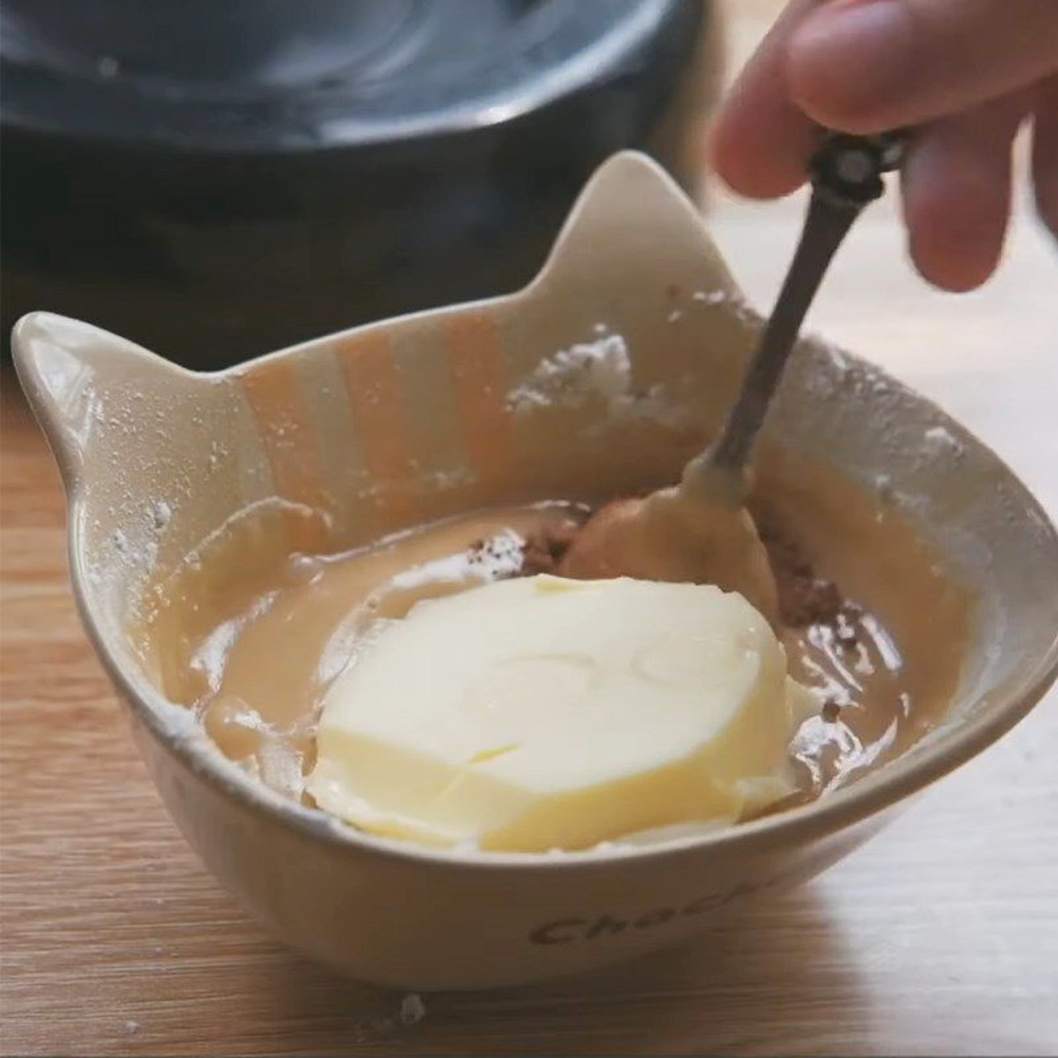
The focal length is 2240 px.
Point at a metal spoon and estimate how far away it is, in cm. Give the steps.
Pixel: (721, 471)
Edge pixels: (661, 578), (876, 138)
Span in the image = sqrt((876 - 661)**2 + (578 - 138)**2) = 490 px
Real span ~ 6.6 cm
Depth = focal length * real span / span in the image = 2240 * 6.6 / 490 = 30.2 cm
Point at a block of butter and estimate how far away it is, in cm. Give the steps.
Pixel: (558, 714)
Edge pixels: (320, 742), (804, 691)
Span in the image = sqrt((804 - 320)**2 + (742 - 691)**2) = 487 px
Real span ~ 5.8 cm
Depth = focal length * real span / span in the image = 2240 * 5.8 / 487 = 26.7 cm
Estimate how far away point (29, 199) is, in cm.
33.7
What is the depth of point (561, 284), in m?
0.315
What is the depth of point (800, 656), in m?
0.304
